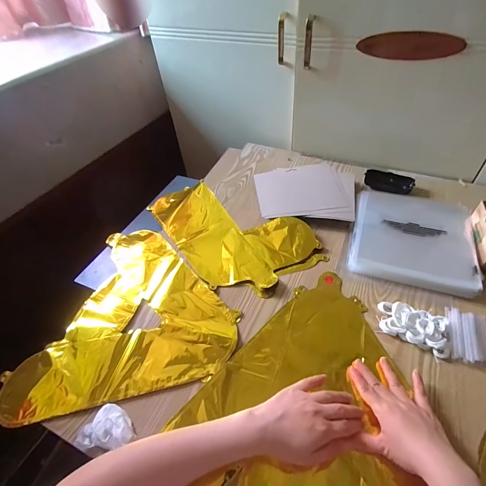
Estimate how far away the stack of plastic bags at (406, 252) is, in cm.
58.7
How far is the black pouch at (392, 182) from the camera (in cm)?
70.6
